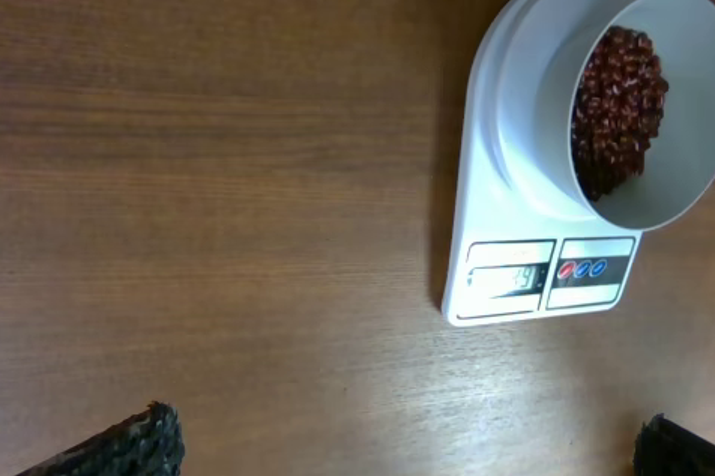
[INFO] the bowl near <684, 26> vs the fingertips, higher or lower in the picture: Higher.
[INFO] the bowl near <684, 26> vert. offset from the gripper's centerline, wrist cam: Up by 0.075 m.
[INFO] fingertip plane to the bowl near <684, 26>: 0.219 m.
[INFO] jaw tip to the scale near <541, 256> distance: 0.253 m.
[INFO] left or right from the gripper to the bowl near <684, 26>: Right.
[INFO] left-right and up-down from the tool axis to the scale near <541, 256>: Right by 0.084 m, down by 0.065 m.
